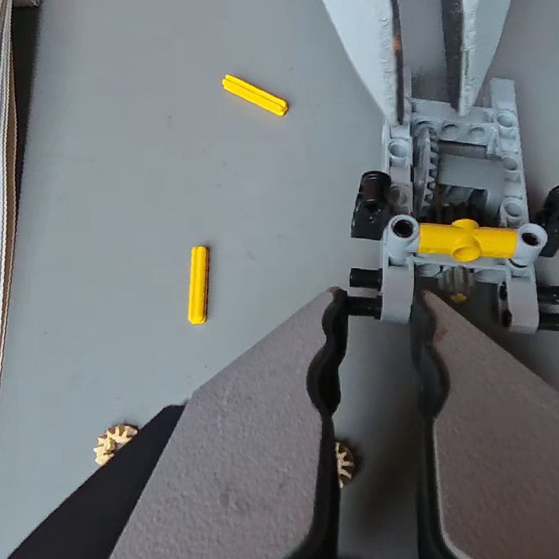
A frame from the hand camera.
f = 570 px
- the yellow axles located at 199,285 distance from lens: 17.2 cm.
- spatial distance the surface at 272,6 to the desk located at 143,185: 7.9 cm.
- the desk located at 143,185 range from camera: 19.5 cm.
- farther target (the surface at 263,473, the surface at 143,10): The surface at 143,10.
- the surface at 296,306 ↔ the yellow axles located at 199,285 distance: 2.8 cm.
